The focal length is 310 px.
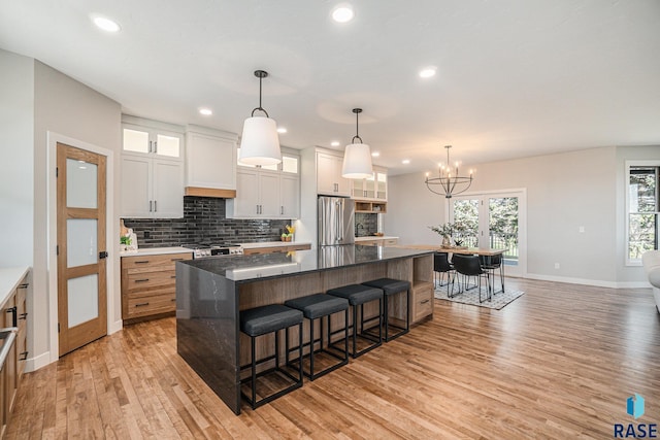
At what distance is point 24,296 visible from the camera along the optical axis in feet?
8.40

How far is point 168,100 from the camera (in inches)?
141

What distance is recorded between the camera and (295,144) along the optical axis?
222 inches

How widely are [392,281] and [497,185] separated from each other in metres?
5.04

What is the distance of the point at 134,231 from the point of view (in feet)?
14.0

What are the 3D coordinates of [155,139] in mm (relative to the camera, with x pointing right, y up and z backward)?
(-2426, 1116, -4309)

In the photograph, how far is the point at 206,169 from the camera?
4.62m

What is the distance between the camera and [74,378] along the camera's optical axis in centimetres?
253

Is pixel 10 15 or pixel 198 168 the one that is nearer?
pixel 10 15

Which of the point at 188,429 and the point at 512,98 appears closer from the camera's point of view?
the point at 188,429

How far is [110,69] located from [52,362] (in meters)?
2.72

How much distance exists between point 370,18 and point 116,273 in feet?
12.2

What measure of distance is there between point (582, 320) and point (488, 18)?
151 inches

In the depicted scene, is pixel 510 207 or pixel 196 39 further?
pixel 510 207

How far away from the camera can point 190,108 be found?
384cm

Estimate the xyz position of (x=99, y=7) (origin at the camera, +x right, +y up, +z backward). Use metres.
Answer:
(-1.49, 1.38, -2.01)

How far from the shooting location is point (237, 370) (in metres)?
2.07

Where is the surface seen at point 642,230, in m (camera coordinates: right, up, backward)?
(5.85, -0.19, -5.80)

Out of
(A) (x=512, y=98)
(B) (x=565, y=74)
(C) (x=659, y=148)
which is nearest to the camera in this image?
(B) (x=565, y=74)

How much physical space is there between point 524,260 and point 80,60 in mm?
7902

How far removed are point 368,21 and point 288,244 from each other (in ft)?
12.6

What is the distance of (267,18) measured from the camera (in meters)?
2.12

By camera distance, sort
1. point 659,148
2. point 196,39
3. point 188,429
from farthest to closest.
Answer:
point 659,148 > point 196,39 > point 188,429
